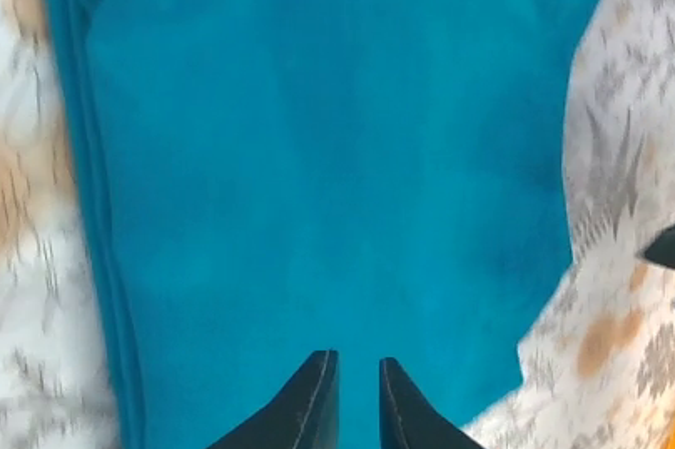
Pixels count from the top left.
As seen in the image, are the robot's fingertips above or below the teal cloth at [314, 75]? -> Below
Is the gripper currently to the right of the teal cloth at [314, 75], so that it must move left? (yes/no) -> Yes
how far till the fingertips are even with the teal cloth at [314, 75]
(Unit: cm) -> 9.1
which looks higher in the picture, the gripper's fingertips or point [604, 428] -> The gripper's fingertips
